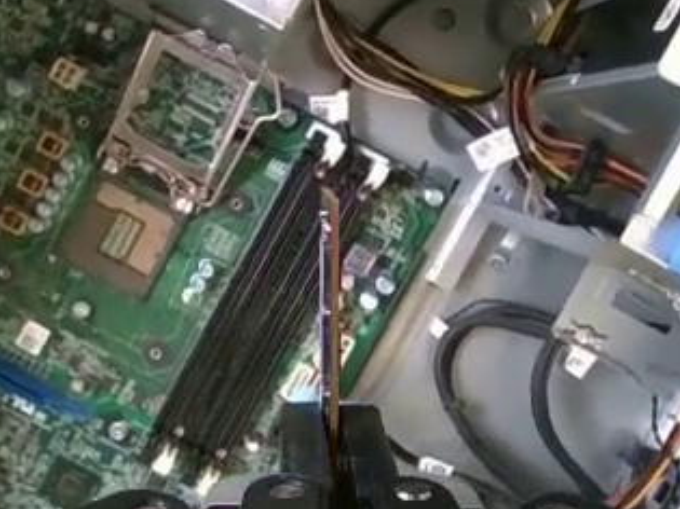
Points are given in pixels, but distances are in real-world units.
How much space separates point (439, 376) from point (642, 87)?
0.598 ft

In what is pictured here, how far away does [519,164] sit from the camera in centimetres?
36.3

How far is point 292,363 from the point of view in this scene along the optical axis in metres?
0.373

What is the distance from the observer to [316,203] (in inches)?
14.36

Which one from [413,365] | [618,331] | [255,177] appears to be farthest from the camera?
[413,365]

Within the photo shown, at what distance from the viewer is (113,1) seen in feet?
1.166

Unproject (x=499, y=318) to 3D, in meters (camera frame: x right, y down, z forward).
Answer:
(0.070, 0.028, 0.387)

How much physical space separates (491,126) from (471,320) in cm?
8.7

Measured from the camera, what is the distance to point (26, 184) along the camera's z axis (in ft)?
1.158

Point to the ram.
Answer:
(329,298)

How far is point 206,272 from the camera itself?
363 mm

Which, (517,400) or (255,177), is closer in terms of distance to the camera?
(255,177)

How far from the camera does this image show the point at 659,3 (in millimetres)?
250

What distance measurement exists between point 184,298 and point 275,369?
1.97 inches

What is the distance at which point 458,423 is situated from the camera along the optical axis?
39.2 cm

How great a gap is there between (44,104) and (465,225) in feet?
0.623

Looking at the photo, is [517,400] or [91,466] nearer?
[91,466]

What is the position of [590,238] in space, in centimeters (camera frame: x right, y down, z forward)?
(7.1, -0.5, 24.9)
